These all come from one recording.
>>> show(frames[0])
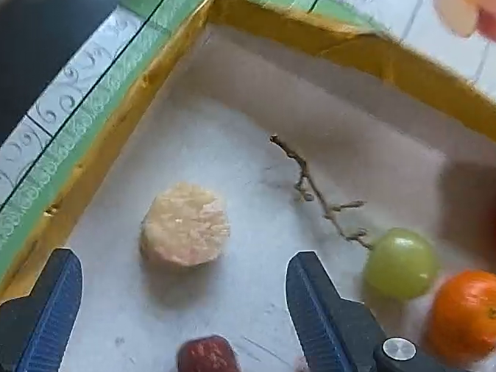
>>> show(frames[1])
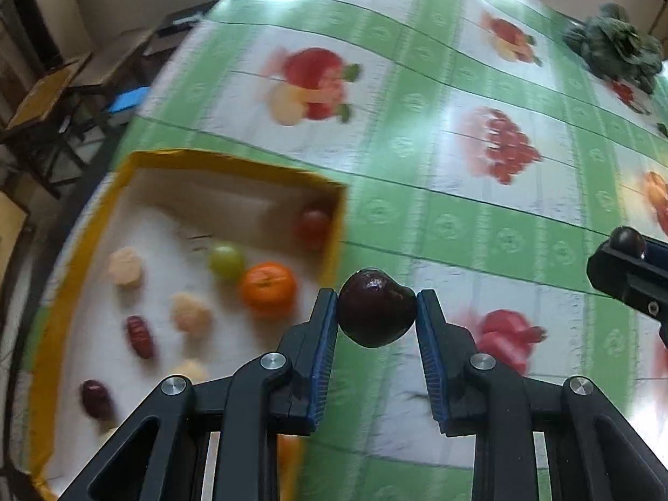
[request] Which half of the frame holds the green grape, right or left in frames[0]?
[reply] right
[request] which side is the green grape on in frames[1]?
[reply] left
